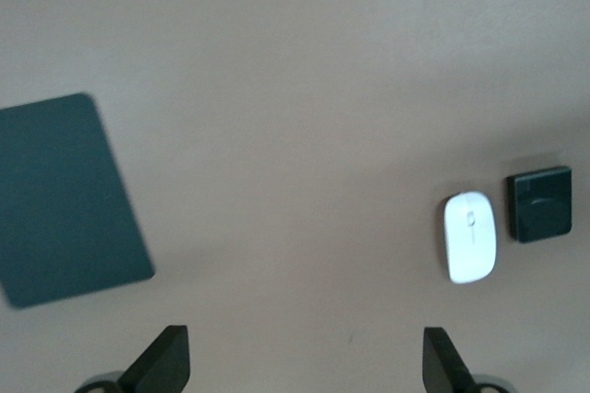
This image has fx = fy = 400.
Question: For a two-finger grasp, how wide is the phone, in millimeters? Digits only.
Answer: 76

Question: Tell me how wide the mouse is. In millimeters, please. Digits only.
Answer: 61

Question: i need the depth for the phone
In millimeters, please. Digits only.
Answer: 468

